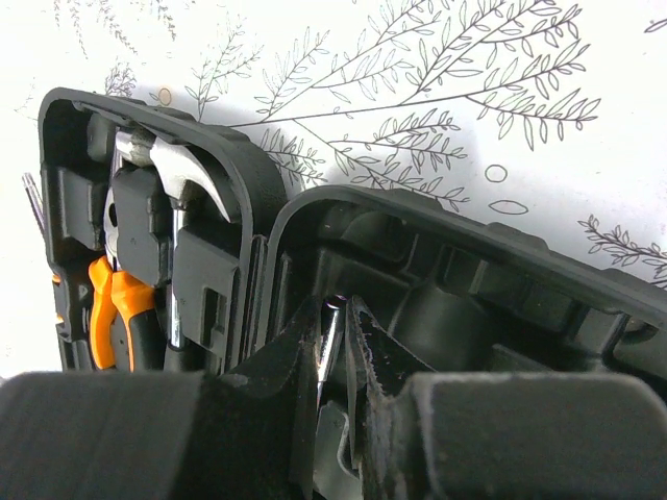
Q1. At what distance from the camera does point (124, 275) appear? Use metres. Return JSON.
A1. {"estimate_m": 0.196}

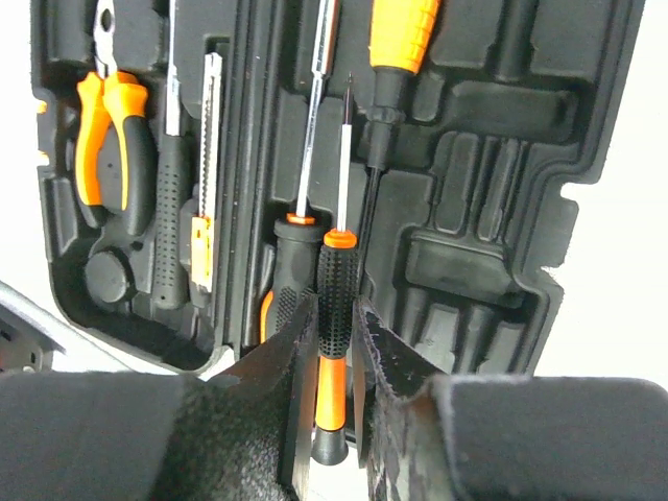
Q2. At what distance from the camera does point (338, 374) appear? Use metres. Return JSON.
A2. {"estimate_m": 0.150}

